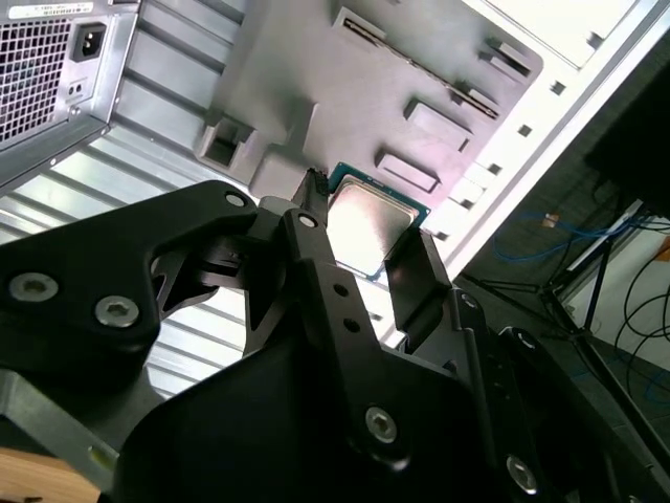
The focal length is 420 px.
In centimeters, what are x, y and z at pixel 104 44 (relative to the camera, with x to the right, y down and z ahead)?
(-17.0, -15.0, 30.3)

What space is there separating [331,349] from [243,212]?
0.05 m

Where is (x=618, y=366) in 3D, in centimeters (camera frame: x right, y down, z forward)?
(105.2, 43.7, 151.7)

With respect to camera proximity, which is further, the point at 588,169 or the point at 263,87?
the point at 588,169

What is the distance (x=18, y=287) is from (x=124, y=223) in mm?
25

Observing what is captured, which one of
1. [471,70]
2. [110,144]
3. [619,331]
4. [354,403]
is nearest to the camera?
[354,403]

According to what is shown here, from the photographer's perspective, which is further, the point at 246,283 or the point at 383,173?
the point at 383,173

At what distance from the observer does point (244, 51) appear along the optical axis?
31.8cm

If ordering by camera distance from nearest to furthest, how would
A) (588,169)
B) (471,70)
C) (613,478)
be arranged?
1. (613,478)
2. (471,70)
3. (588,169)

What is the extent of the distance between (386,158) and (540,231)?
1.21m

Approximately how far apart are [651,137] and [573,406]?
130.7cm

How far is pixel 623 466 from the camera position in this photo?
0.09 meters

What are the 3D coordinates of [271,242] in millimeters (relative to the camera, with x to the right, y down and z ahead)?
(-17, -1, 111)

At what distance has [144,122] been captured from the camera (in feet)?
1.15

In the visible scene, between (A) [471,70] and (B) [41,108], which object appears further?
(A) [471,70]

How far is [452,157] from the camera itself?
0.36 meters

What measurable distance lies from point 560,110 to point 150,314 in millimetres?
377

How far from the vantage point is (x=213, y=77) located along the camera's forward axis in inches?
13.08

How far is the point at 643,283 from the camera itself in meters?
1.31

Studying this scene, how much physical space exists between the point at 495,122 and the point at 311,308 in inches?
12.31

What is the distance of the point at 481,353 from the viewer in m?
0.10

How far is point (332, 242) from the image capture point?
15.5 cm

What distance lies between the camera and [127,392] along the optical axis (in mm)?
67
